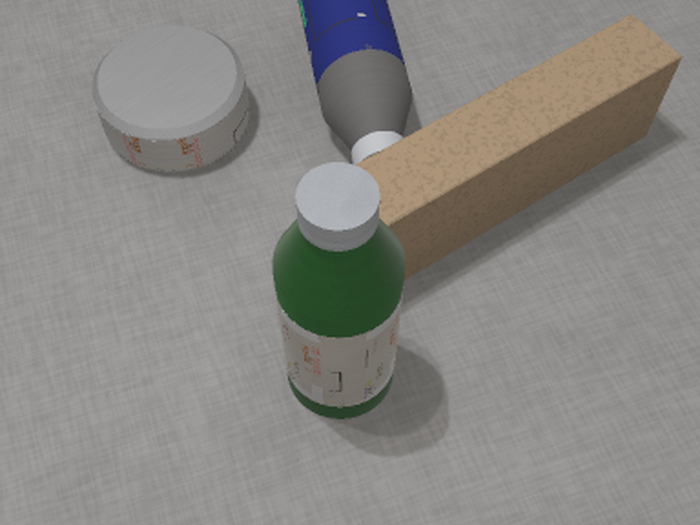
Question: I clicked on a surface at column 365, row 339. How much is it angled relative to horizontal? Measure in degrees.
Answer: 90

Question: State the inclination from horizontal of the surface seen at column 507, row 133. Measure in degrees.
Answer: 0

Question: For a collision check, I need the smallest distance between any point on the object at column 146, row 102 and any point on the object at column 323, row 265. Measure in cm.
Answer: 12.1

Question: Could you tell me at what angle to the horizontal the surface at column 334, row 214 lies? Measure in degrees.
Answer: 0

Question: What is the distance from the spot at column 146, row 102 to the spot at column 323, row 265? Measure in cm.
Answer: 20.7

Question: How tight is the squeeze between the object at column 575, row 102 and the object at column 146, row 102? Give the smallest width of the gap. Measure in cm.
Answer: 8.7

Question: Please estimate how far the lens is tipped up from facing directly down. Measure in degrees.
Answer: 33

